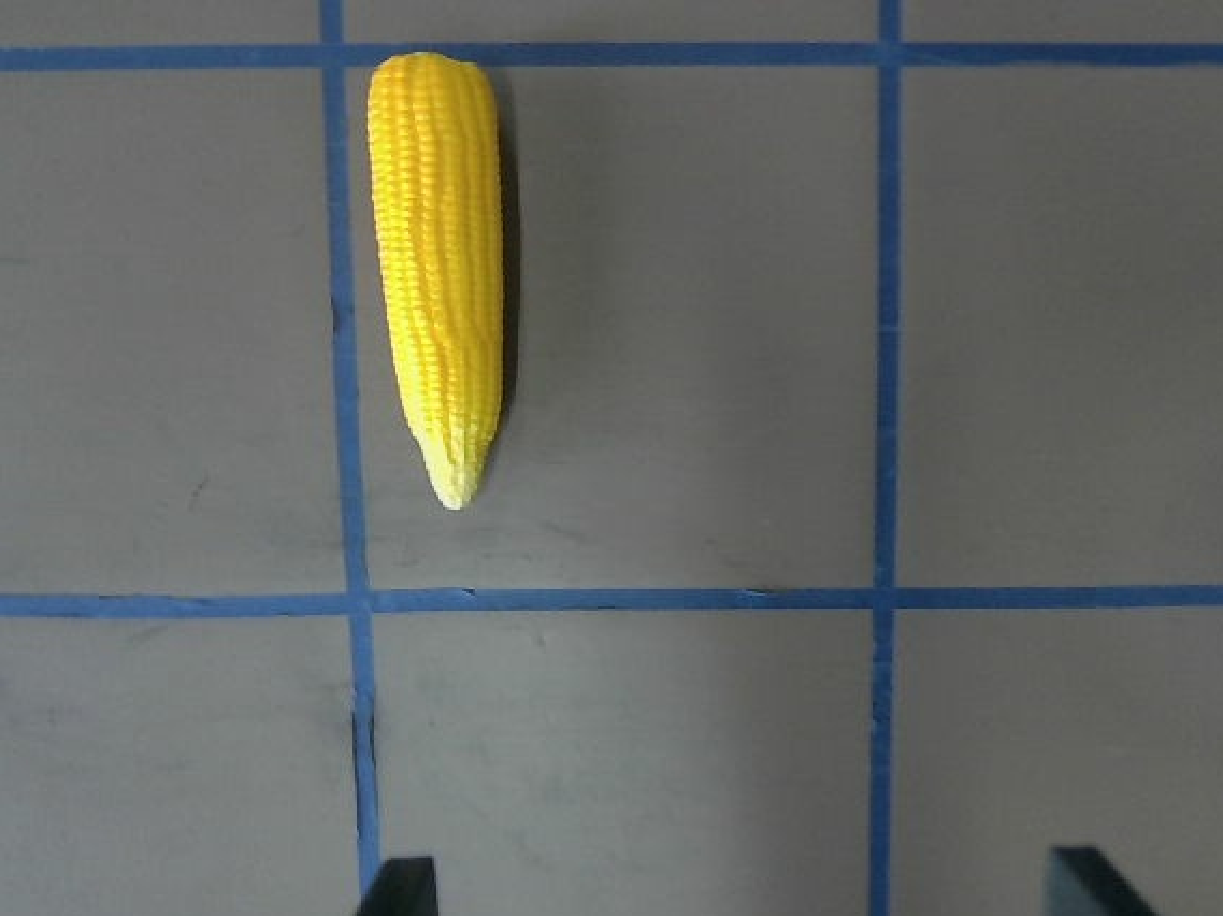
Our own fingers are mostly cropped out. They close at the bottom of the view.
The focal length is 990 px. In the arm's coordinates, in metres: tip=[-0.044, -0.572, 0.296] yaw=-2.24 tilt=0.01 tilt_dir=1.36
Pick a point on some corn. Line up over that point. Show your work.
Corn: pixel (430, 108)
Where the gripper would land: (685, 575)
Offset right in the picture ≈ -0.100 m
Offset up in the picture ≈ 0.194 m
Picture right, in the arm's axes = (cos(yaw), sin(yaw)) = (cos(-2.24), sin(-2.24)) = (-0.620, -0.784)
Picture up, in the arm's axes = (-sin(yaw), cos(yaw)) = (0.784, -0.620)
Move = offset right × picture right + offset up × picture up = -0.100 × (-0.620, -0.784) + 0.194 × (0.784, -0.620) = (0.214, -0.042) m
New position = tip + move = (-0.044, -0.572) + (0.214, -0.042) = (0.170, -0.614) m
Length of the move = √(0.214² + (-0.042)²) = 0.218 m
Lined up before moving (within 0.02 m)? 0.218 ≥ 0.02, so no
